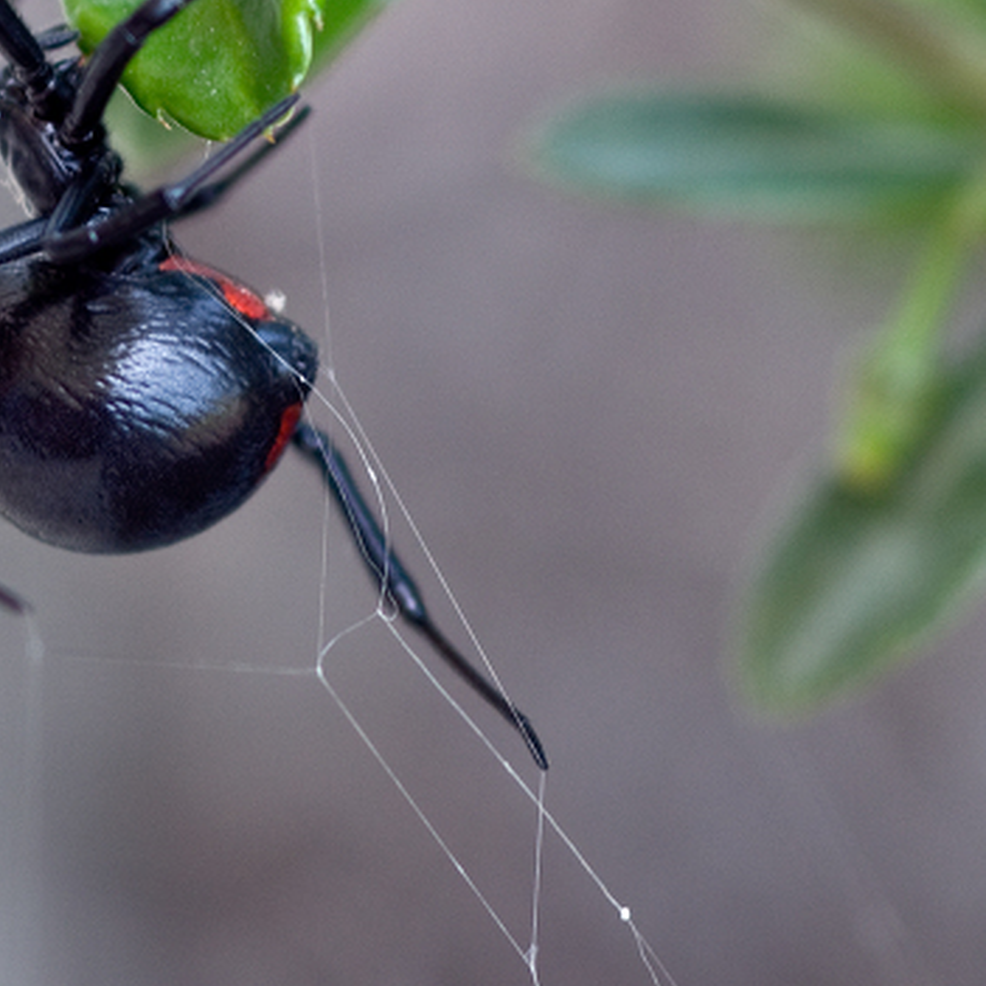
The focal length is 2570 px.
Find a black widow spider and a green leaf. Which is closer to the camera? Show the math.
Black widow spider: at (91, 273), depth ~ 6.7 cm
Green leaf: at (754, 158), depth ~ 8.8 cm
Comparison: 6.7 < 8.8
Closer: black widow spider
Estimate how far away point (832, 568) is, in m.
0.085
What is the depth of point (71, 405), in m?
0.064
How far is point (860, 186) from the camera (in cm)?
8.8
